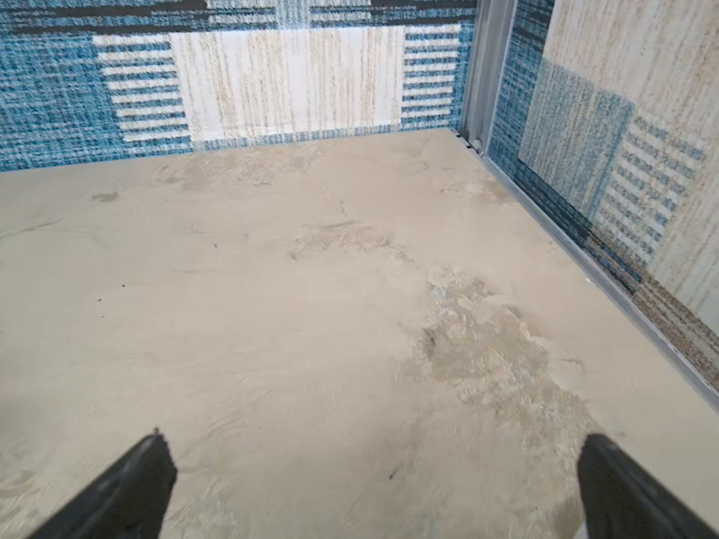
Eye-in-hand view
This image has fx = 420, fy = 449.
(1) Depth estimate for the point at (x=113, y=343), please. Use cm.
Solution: Roughly 27.0 cm from the viewpoint.
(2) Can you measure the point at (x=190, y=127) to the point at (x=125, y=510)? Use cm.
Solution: Looks like 45.8 cm.
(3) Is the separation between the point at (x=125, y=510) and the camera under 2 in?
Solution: No
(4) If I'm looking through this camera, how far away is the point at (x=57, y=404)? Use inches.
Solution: It's 9.4 in away.
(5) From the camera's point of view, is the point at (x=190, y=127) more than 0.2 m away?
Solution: Yes
